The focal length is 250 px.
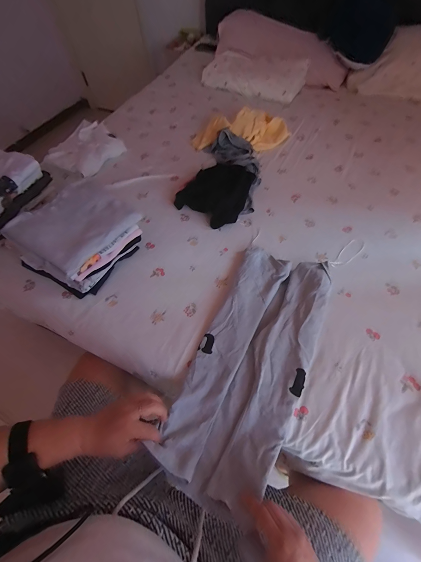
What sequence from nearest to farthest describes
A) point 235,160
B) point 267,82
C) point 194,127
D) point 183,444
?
1. point 183,444
2. point 235,160
3. point 194,127
4. point 267,82

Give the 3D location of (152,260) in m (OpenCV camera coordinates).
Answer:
(-0.158, -0.054, 0.668)

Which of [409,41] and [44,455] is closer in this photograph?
[44,455]

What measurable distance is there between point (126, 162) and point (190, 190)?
33.3 cm

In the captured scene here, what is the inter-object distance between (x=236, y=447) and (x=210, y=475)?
0.196 feet

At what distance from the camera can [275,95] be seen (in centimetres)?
111.5

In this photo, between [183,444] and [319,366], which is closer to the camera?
[183,444]

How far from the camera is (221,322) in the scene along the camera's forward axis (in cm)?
55.5

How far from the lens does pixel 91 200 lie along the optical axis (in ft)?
2.097

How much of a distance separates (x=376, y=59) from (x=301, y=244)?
3.656 ft

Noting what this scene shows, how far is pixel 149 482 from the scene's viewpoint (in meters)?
0.422

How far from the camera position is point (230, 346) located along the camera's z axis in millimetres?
528

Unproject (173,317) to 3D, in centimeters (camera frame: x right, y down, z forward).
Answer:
(-8.8, 8.5, 58.2)

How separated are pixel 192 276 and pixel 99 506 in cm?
45.7

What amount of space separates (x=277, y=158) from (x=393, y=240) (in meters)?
0.498

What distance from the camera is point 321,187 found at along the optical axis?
0.831 m

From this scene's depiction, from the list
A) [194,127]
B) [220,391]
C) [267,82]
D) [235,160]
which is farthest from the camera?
[267,82]

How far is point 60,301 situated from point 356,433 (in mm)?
687

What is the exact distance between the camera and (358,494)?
430mm

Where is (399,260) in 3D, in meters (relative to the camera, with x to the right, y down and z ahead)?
(0.493, -0.054, 0.646)

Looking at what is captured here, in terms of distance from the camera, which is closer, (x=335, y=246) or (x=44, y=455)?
(x=44, y=455)

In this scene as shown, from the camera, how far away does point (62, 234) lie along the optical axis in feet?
1.938

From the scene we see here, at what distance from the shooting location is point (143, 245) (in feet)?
2.307
